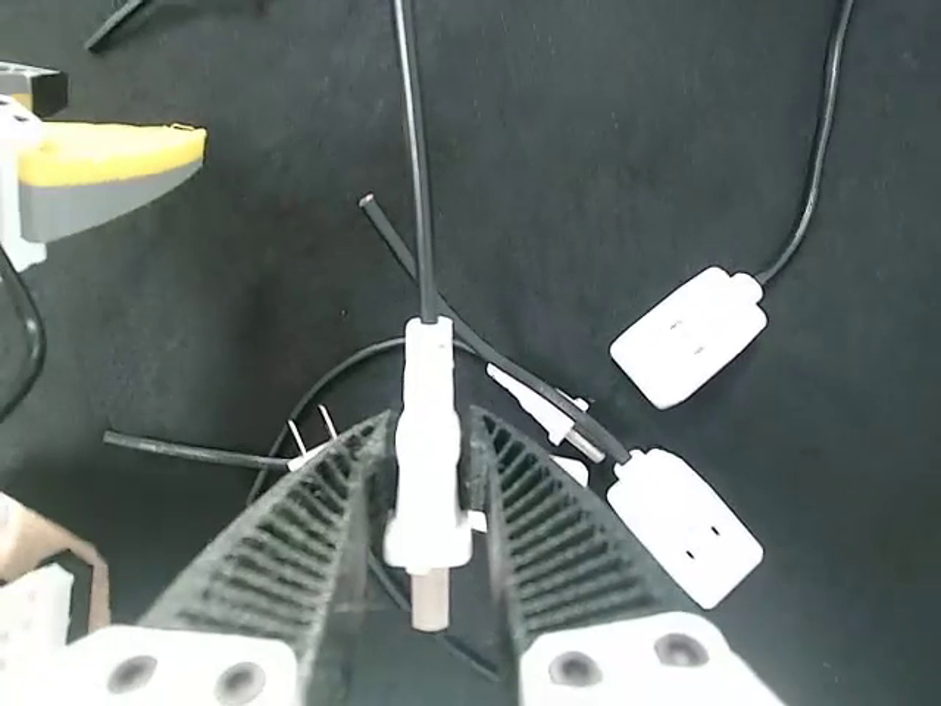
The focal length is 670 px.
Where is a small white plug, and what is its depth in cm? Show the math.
Pixel: (430, 540)
Endpoints: (427, 324), (427, 630)
Apparent size = 630 − 324 = 306 px
Real size ≈ 5.9 cm
Distance = focal length × real size ÷ apparent size = 670 × 5.9 ÷ 306 = 12.9 cm
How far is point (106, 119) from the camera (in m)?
0.272
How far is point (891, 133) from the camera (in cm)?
26.3
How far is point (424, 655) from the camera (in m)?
0.251
